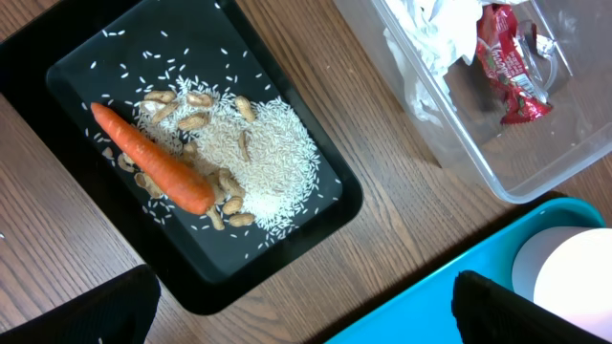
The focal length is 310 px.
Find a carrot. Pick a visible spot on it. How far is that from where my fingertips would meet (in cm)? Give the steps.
Where the fingertips would meet: at (304, 283), depth ≈ 9.5 cm
Carrot: at (184, 185), depth ≈ 26.2 cm
Forward = object depth - fingertip depth = 26.2 - 9.5 = 16.7 cm
Right of the fingertips ≈ -10.4 cm
Down from the fingertips ≈ -2.3 cm
Straight-line distance = √(forward² + right² + down²) = √(16.7² + (-10.4)² + (-2.3)²) = 19.8 cm
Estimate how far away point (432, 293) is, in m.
0.33
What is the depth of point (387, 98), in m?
0.30
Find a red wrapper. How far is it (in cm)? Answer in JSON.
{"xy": [498, 53], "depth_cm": 25.3}
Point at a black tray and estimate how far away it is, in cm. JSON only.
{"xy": [207, 286], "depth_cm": 30.5}
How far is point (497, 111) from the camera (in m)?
0.31
